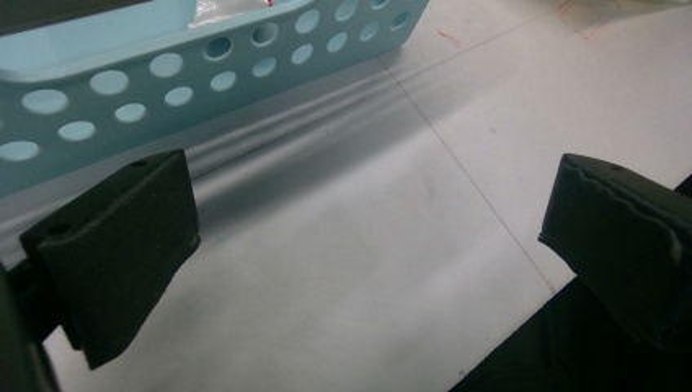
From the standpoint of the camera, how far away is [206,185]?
128mm

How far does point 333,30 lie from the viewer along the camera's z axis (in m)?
0.124

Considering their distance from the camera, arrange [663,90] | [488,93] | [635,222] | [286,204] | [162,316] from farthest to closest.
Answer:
[663,90], [488,93], [286,204], [162,316], [635,222]

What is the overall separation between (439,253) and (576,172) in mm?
68

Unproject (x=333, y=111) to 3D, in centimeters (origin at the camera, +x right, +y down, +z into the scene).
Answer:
(-0.5, -3.5, 14.9)

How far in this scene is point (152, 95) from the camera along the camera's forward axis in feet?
0.345

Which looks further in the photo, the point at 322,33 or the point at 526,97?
the point at 526,97

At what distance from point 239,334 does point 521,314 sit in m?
0.103

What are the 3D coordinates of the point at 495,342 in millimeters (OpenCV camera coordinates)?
(54, 53, 128)

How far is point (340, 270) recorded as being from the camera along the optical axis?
127 mm

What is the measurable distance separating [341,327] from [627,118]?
0.179 m

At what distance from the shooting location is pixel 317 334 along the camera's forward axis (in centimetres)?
11.8

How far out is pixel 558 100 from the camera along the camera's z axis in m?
0.175

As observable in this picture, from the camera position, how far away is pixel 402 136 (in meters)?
0.151

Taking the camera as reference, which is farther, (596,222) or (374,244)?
(374,244)

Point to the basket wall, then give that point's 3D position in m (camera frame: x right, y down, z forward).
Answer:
[164, 80], at (-0.053, -0.033, 0.102)

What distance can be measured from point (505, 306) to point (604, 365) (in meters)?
0.042

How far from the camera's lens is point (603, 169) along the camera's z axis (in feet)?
0.244
